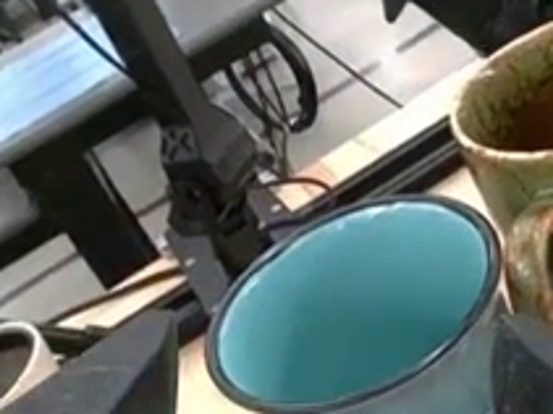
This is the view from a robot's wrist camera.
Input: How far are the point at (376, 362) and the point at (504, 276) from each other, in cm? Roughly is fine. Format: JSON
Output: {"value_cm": 9}
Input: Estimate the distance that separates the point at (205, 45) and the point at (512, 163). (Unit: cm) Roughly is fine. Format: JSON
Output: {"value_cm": 75}
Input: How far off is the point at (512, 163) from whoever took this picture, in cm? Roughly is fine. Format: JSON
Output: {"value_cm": 29}
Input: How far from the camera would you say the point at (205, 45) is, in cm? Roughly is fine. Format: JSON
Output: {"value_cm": 100}
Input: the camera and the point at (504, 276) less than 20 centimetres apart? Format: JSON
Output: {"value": false}
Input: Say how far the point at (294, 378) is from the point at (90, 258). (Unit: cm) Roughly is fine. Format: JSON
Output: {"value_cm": 74}
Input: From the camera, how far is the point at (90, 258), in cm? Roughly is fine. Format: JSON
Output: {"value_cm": 104}
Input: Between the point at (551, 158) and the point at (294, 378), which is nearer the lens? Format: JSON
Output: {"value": "point at (551, 158)"}
